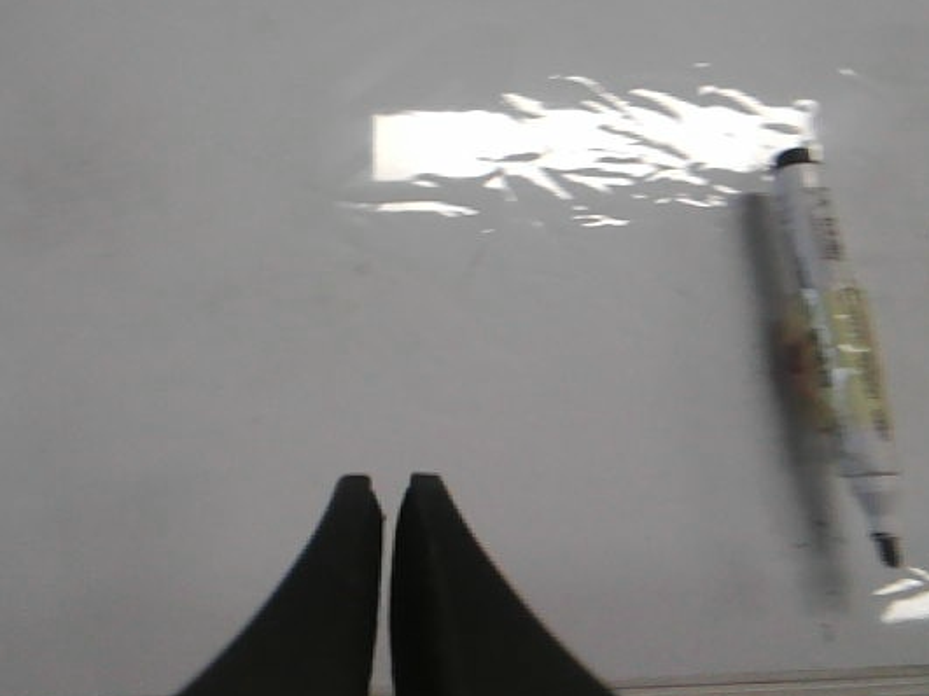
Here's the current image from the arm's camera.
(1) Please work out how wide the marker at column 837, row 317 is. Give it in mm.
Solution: 20 mm, roughly.
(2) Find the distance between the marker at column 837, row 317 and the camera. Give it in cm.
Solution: Somewhere near 25.6 cm.
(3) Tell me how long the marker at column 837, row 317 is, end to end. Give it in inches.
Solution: 5.1 in, roughly.
